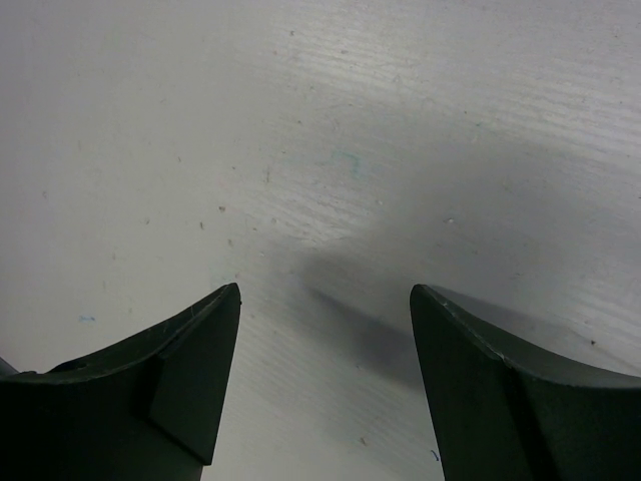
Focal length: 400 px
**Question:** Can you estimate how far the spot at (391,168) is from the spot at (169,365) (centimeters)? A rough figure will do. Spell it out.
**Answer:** Ten centimetres.

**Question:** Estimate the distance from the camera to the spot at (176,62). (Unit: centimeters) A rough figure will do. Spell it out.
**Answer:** Eighteen centimetres.

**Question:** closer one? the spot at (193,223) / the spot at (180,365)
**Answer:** The spot at (180,365).

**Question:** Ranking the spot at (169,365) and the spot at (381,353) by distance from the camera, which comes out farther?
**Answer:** The spot at (381,353).

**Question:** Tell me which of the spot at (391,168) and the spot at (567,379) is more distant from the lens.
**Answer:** The spot at (391,168).

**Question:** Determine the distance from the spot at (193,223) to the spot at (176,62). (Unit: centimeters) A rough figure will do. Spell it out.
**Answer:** Seven centimetres.

